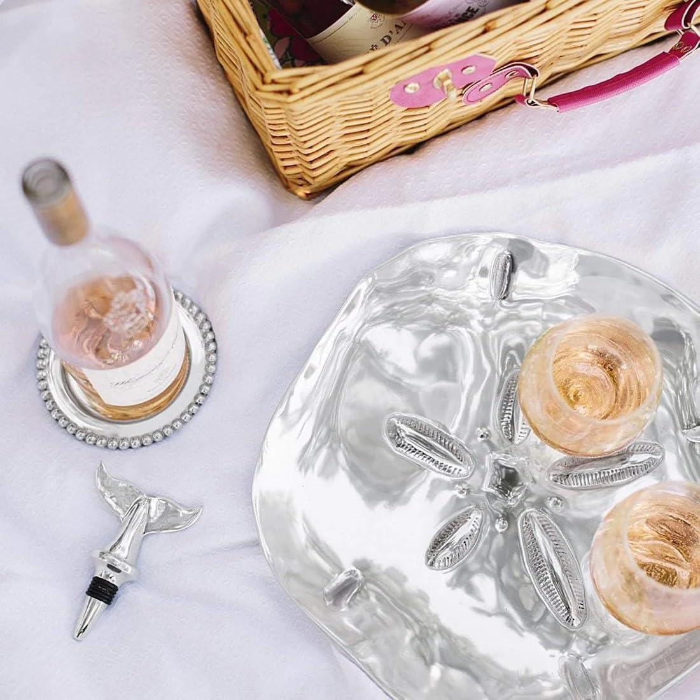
In the real world, how long is the pink leather buckle plate located at (x=441, y=81), in mm?
81 millimetres
width of the silver beaded coaster, in mm?
134 millimetres
Whats the length of the whale tail bottle stopper
Measure in mm.
120 millimetres
the depth at the pink leather buckle plate located at (x=441, y=81), in mm?
955 millimetres
Estimate the real-world distance between the pink leather buckle plate located at (x=441, y=81) and the whale tail bottle stopper located at (x=126, y=540). Measure in mm.
414 millimetres
